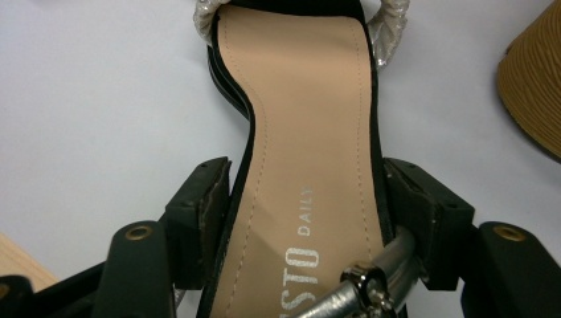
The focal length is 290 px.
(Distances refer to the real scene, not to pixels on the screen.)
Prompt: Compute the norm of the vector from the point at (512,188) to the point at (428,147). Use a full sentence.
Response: The distance from the point at (512,188) to the point at (428,147) is 4 cm.

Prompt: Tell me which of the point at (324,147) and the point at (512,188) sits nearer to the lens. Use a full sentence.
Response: Comparing the point at (324,147) and the point at (512,188), the smaller distance from the camera belongs to the point at (324,147).

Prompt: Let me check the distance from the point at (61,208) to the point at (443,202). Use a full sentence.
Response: A straight line from the point at (61,208) to the point at (443,202) would be 17 cm long.

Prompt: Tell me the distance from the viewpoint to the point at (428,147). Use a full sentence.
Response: The distance between the lens and the point at (428,147) is 14 cm.

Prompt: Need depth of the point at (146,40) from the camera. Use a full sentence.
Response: In camera coordinates, the point at (146,40) has a depth of 17 cm.

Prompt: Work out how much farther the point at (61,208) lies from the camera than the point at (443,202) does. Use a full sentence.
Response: Along the optical axis, the point at (61,208) is offset behind the point at (443,202) by 7 cm.

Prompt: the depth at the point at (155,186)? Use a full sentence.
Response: The point at (155,186) lies at roughly 14 cm from the camera.

